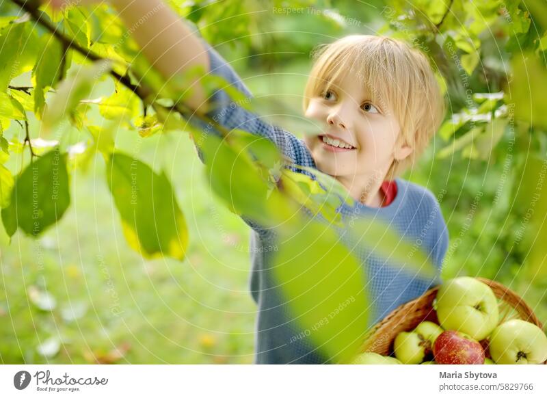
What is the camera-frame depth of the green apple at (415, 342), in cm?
53.1
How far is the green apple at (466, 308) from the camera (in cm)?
54.1
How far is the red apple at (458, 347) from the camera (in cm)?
51.6
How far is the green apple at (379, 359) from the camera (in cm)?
51.1
